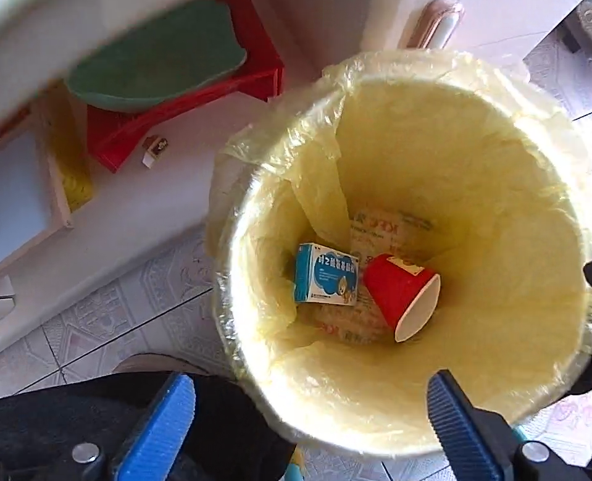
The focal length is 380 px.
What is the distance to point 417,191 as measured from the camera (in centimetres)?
39.3

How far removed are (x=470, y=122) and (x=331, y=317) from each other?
0.27 meters

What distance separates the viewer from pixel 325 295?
1.337 feet

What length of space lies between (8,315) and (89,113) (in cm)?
30.0

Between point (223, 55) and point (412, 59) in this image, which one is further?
point (223, 55)

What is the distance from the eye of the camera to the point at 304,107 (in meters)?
0.22

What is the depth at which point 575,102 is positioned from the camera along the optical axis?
52.2 centimetres

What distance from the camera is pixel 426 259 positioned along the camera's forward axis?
437 mm

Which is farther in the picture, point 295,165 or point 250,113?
point 250,113

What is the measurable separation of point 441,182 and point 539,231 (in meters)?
0.12

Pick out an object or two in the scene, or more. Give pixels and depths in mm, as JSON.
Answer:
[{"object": "printed paper sheet", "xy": [395, 232], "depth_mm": 446}, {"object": "green dish", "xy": [157, 59], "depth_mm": 396}, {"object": "red basket", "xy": [261, 44], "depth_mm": 352}, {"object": "waste bin", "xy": [549, 207], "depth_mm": 220}, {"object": "red paper cup", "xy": [401, 297], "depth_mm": 410}]

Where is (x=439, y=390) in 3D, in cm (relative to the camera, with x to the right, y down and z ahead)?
(4.2, 4.4, 10.0)

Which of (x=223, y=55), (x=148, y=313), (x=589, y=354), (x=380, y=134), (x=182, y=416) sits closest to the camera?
(x=182, y=416)

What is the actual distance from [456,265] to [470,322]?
0.07 metres

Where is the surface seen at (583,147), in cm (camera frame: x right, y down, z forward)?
(20.9, -7.5, 21.4)

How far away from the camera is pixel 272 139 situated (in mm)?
217

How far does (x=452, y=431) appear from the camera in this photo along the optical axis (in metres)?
0.09

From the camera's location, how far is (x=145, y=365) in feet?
1.58
